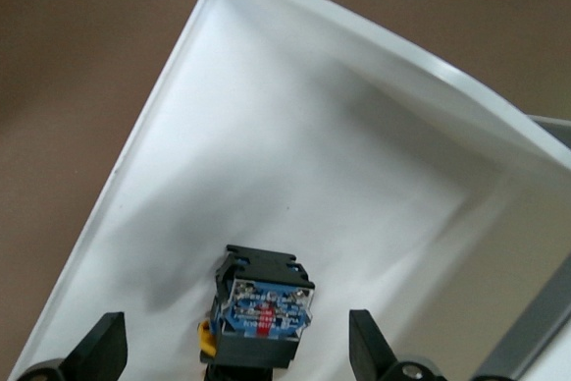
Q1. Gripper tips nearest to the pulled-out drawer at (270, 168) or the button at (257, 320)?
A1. button

